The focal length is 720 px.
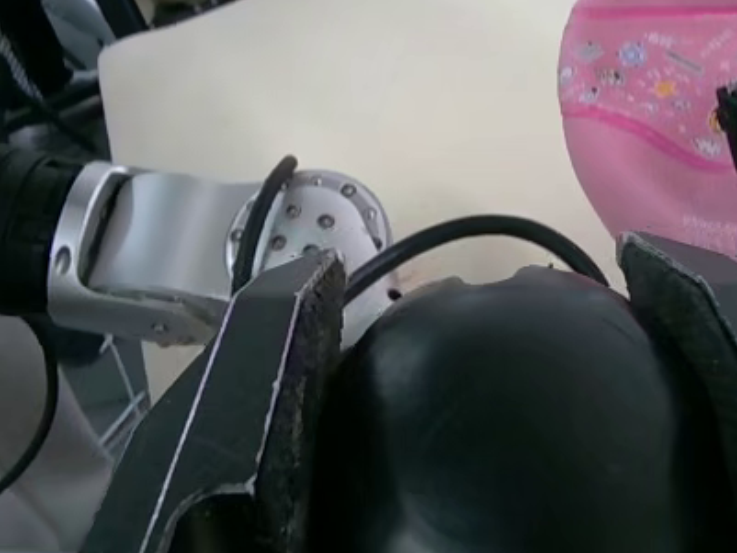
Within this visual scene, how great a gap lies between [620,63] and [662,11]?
0.075ft

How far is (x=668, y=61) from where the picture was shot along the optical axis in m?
0.244

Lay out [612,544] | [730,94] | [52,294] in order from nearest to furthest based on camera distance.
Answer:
[612,544]
[730,94]
[52,294]

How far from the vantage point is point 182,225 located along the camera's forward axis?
25.6 cm

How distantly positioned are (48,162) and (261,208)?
0.082 meters

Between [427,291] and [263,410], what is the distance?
2.8 centimetres

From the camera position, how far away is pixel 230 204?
258mm

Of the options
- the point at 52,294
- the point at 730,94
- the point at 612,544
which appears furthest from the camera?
the point at 52,294

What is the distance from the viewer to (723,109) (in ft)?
0.655

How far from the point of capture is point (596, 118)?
25.2 cm

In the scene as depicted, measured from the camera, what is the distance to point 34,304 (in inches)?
10.15

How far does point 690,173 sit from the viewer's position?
225 millimetres

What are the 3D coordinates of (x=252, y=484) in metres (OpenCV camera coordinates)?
(-0.009, 0.016, 0.058)

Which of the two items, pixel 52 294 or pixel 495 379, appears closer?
pixel 495 379

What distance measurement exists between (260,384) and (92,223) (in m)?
0.205

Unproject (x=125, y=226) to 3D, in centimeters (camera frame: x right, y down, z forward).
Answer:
(-8.4, -1.8, 25.7)

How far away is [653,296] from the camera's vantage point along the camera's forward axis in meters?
0.082

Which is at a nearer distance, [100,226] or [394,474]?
[394,474]

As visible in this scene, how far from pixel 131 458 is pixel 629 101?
0.745 feet

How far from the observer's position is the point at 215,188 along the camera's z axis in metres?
0.259

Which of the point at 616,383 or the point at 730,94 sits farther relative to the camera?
the point at 730,94

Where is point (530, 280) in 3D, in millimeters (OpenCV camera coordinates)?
(19, 0, 82)

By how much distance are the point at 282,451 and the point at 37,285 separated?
21.4cm
